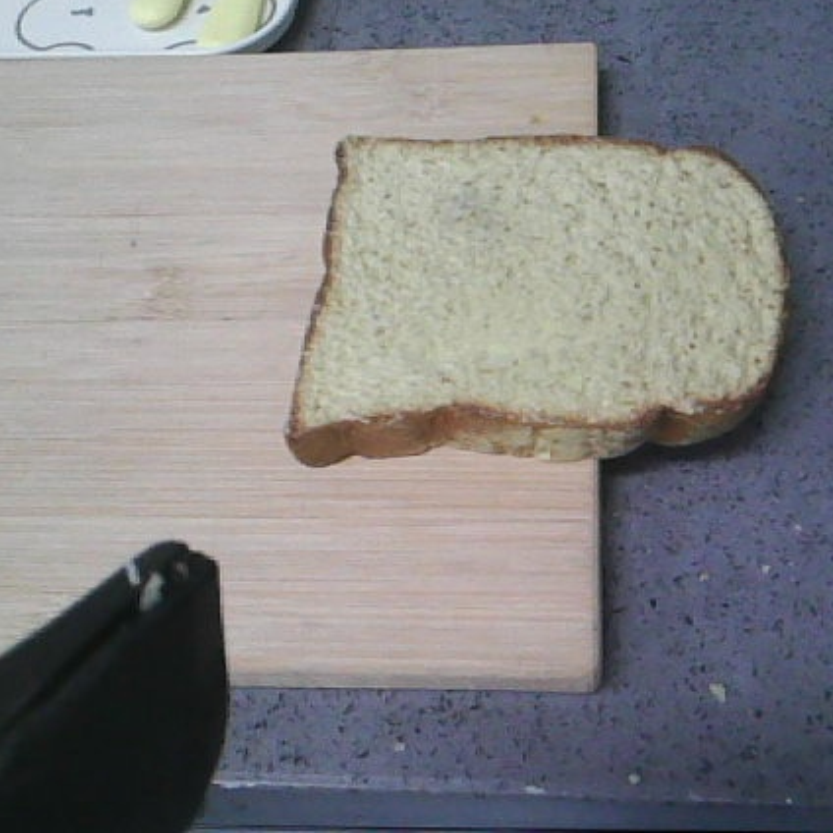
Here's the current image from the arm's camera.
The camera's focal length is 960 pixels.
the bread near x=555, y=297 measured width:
0.137m
